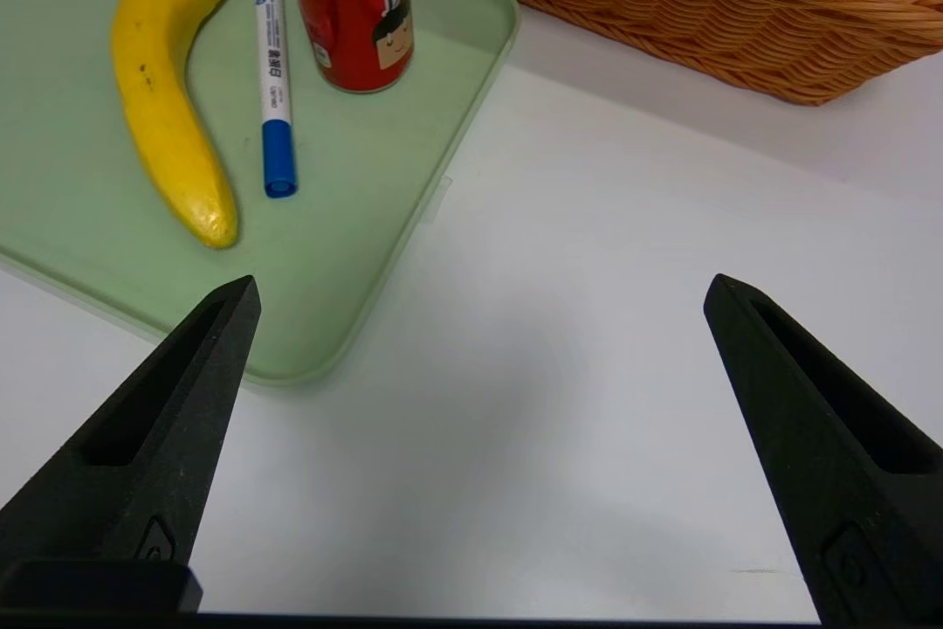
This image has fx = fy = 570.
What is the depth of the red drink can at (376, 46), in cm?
29.9
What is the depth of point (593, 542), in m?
0.237
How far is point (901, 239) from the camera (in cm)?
28.7
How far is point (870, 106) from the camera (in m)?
0.316
